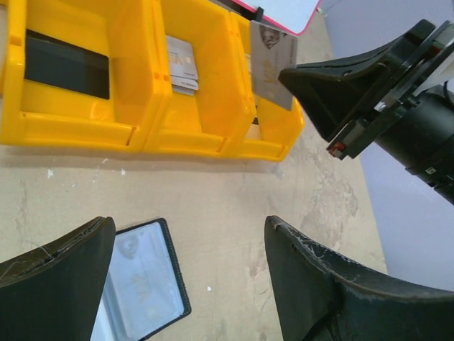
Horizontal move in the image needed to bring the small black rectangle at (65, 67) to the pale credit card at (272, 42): right.
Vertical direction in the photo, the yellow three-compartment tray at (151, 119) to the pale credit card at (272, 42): up.
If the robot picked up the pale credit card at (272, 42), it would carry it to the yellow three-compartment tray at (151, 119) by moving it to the left in the frame.
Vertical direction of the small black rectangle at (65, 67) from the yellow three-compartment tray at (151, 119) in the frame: up
